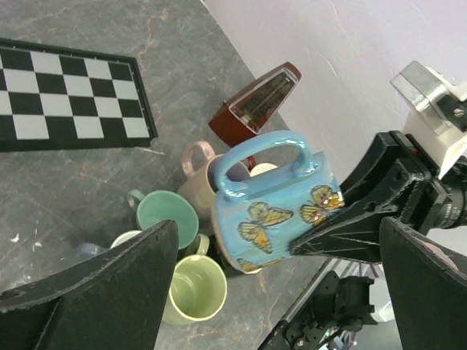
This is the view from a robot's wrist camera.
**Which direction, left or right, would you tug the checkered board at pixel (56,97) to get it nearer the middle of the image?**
Right.

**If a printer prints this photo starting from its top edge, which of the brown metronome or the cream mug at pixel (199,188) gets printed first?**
The brown metronome.

